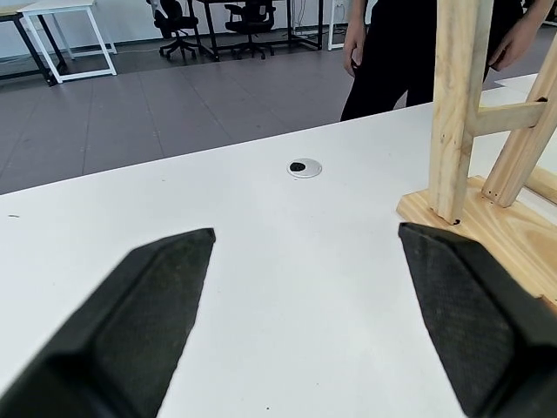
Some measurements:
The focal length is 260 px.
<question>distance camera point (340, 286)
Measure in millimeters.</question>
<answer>Approx. 288mm</answer>
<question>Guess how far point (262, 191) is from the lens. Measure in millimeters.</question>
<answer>Approx. 409mm</answer>
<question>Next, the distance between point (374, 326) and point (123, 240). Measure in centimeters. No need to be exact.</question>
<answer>Approx. 31cm</answer>
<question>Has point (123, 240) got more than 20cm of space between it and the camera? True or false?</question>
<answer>True</answer>
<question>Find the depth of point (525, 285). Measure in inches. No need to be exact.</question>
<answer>Approx. 10in</answer>
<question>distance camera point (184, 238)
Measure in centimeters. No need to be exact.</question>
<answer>Approx. 8cm</answer>
